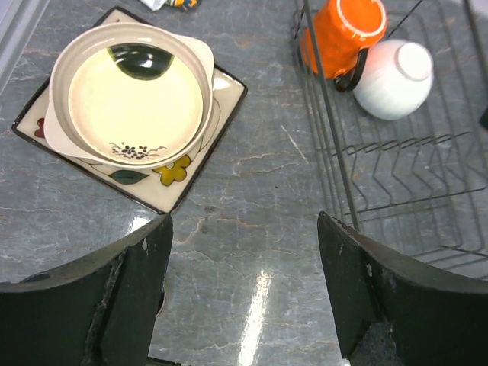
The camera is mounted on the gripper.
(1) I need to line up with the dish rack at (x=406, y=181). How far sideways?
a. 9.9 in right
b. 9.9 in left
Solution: a
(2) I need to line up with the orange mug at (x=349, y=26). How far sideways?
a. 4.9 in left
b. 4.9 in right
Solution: b
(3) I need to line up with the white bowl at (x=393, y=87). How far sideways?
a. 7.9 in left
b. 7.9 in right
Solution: b
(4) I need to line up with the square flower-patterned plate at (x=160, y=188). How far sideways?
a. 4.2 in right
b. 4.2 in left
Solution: b
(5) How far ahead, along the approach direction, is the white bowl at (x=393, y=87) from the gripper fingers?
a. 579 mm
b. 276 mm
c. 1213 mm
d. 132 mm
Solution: b
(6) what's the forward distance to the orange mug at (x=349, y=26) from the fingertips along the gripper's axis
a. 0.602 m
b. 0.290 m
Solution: b
